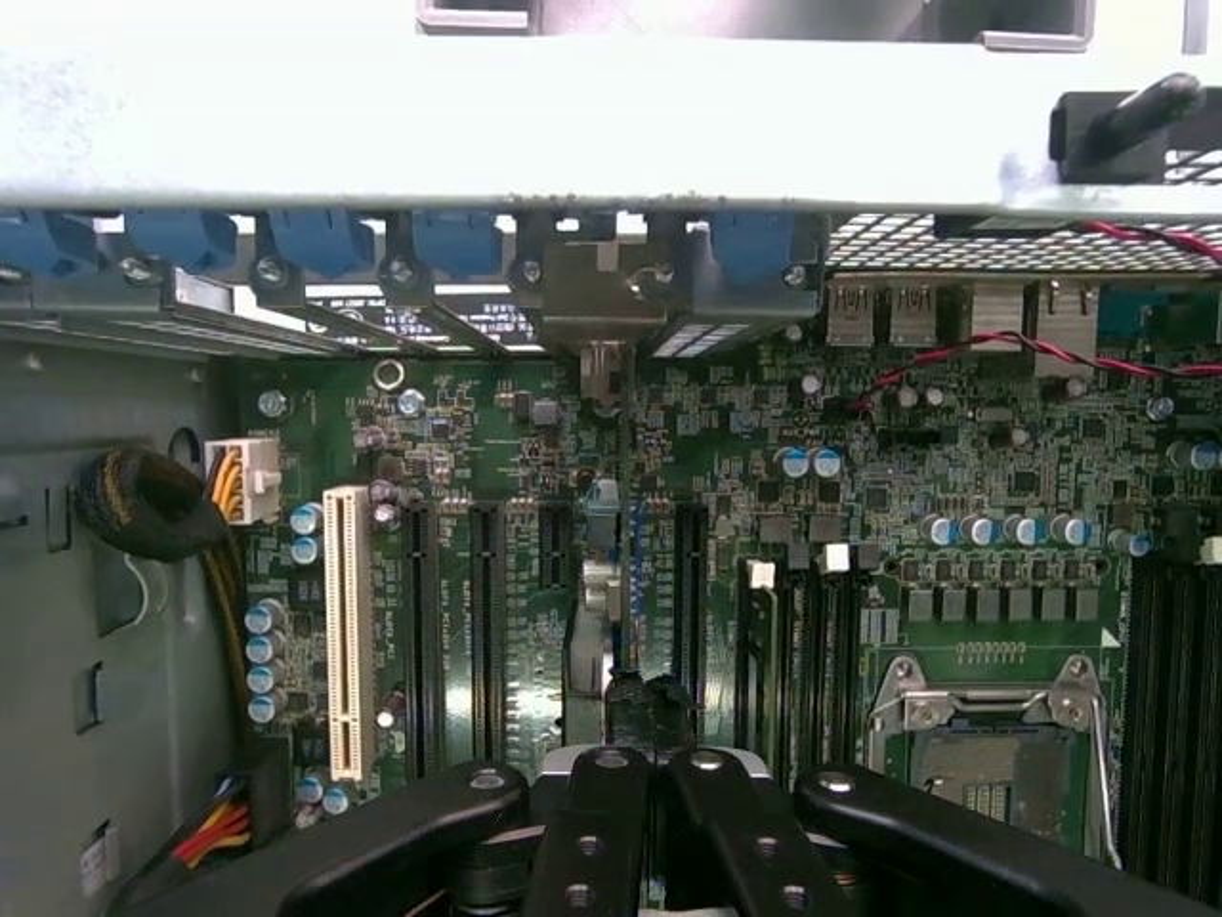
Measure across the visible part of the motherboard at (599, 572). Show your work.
Physical span ≈ 27.8 cm
Opposite edges: (248, 554), (1150, 602)
Span in the image = sqrt((1150 - 248)^2 + (602 - 554)^2) = 903 px
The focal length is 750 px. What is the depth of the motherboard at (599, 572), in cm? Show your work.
Depth = focal length * physical span / span in the image = 750 * 27.8 / 903 = 23.1 cm
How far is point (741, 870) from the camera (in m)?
0.078
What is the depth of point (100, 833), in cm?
17.4
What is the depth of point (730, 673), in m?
0.233
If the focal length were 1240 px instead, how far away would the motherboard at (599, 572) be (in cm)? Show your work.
Depth = focal length * physical span / span in the image = 1240 * 27.8 / 903 = 38.2 cm
